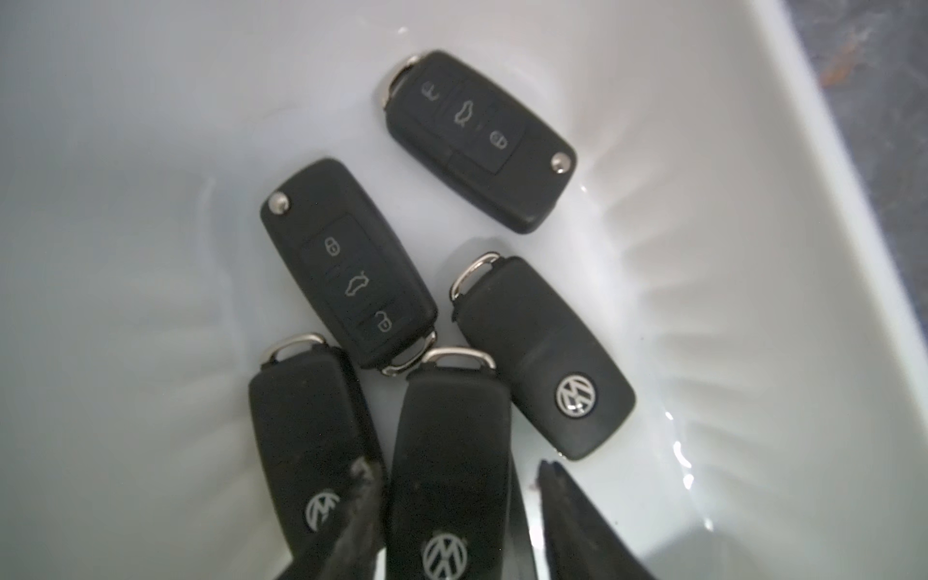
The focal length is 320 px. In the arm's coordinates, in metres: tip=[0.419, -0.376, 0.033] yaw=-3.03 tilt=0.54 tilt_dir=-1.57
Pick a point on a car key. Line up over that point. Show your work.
Car key: pixel (447, 441)
Spot straight below the gripper: (460, 476)
Gap right in the image ≈ -0.004 m
Gap up in the image ≈ 0.011 m
Image right, in the arm's axes = (cos(yaw), sin(yaw)) = (cos(-3.03), sin(-3.03)) = (-0.994, -0.111)
Image up, in the arm's axes = (-sin(yaw), cos(yaw)) = (0.111, -0.994)
Move = gap right × image right + gap up × image up = -0.004 × (-0.994, -0.111) + 0.011 × (0.111, -0.994) = (0.005, -0.010) m
Target = tip + move = (0.419, -0.376) + (0.005, -0.010) = (0.424, -0.386) m
Distance to move = √(0.005² + (-0.010)²) = 0.011 m
Lined up to begin with (within 0.02 m)? 0.011 < 0.02, so yes
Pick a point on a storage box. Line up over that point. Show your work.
Storage box: pixel (804, 212)
Spot straight below the gripper: (460, 476)
Gap right in the image ≈ 0.067 m
Gap up in the image ≈ 0.063 m
Image right, in the arm's axes = (cos(yaw), sin(yaw)) = (cos(-3.03), sin(-3.03)) = (-0.994, -0.111)
Image up, in the arm's axes = (-sin(yaw), cos(yaw)) = (0.111, -0.994)
Move = gap right × image right + gap up × image up = 0.067 × (-0.994, -0.111) + 0.063 × (0.111, -0.994) = (-0.060, -0.070) m
Target = tip + move = (0.419, -0.376) + (-0.060, -0.070) = (0.359, -0.446) m
Distance to move = √((-0.060)² + (-0.070)²) = 0.092 m
Lined up to begin with (within 0.02 m)? 0.092 ≥ 0.02, so no
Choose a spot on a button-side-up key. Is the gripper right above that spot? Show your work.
Button-side-up key: pixel (347, 261)
Spot straight below the gripper: (460, 476)
Gap right in the image ≈ -0.035 m
Gap up in the image ≈ 0.060 m
Image right, in the arm's axes = (cos(yaw), sin(yaw)) = (cos(-3.03), sin(-3.03)) = (-0.994, -0.111)
Image up, in the arm's axes = (-sin(yaw), cos(yaw)) = (0.111, -0.994)
Move = gap right × image right + gap up × image up = -0.035 × (-0.994, -0.111) + 0.060 × (0.111, -0.994) = (0.041, -0.056) m
Target = tip + move = (0.419, -0.376) + (0.041, -0.056) = (0.460, -0.432) m
Distance to move = √(0.041² + (-0.056)²) = 0.069 m
Lined up (within 0.02 m)? 0.069 ≥ 0.02, so no
